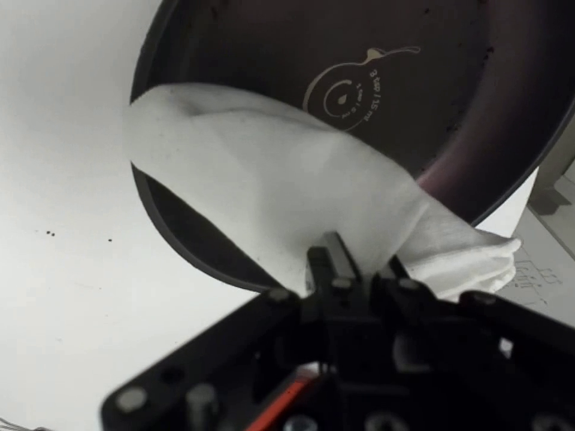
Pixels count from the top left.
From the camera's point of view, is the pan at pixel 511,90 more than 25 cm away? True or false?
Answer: True.
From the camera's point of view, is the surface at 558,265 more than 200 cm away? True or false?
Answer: False.
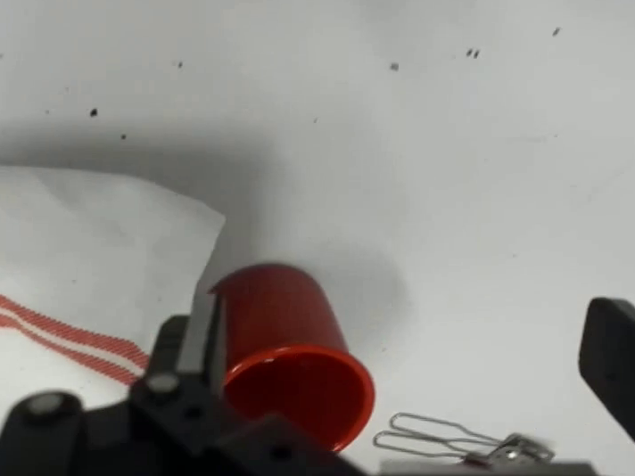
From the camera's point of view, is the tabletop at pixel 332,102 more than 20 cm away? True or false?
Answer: True.
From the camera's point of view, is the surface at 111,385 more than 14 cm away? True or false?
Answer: True.
